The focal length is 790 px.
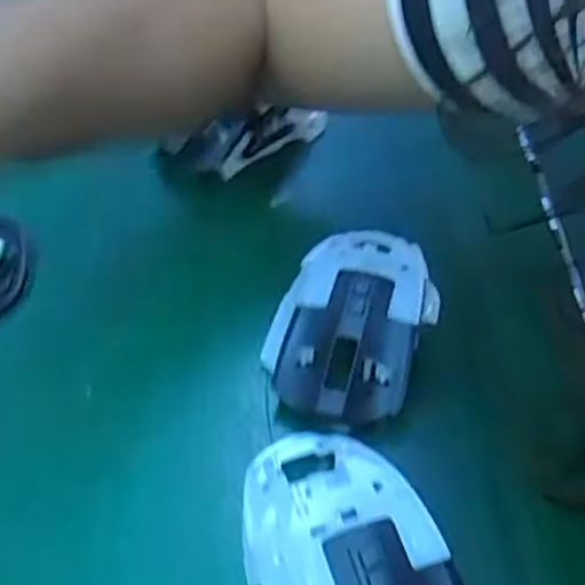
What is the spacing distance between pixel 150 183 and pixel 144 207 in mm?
13

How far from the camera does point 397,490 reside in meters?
0.274

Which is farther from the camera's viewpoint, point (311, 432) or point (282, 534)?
point (311, 432)

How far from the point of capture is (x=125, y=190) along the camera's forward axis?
41.8cm

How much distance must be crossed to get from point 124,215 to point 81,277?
43 millimetres

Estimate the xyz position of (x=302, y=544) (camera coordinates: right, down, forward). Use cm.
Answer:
(0.4, 8.4, 26.1)

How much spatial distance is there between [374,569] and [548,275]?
0.175 metres

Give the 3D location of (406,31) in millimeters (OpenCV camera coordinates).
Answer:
(44, -99, 299)

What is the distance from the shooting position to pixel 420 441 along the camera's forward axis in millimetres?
328

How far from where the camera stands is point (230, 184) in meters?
0.438

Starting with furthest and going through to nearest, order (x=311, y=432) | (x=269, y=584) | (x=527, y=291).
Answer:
(x=527, y=291) > (x=311, y=432) > (x=269, y=584)

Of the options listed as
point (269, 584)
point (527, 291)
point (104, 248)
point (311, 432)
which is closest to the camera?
point (269, 584)

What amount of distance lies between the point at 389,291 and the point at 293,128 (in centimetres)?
15.9

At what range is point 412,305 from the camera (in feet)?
1.089

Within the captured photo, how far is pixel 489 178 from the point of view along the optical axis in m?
0.373

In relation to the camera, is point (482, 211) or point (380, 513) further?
point (482, 211)

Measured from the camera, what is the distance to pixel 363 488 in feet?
0.909

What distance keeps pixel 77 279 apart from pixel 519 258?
0.701 feet

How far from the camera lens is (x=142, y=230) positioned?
41.6 cm

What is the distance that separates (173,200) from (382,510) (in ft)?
0.732

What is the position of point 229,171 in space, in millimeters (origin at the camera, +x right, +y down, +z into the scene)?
(-33, -66, 432)

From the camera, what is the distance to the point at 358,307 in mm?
324
